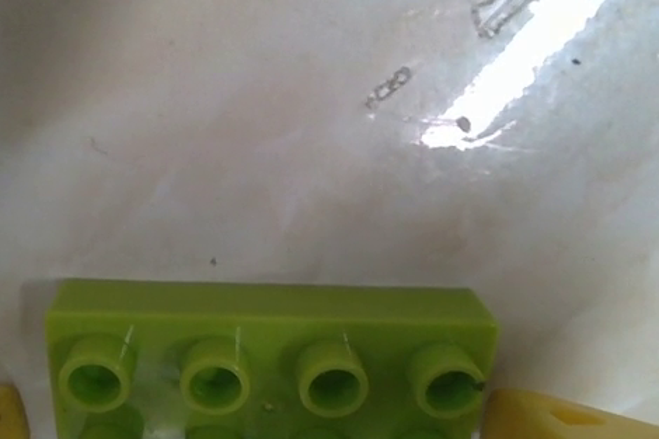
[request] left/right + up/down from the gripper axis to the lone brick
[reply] 0.002 m to the right; 0.016 m up
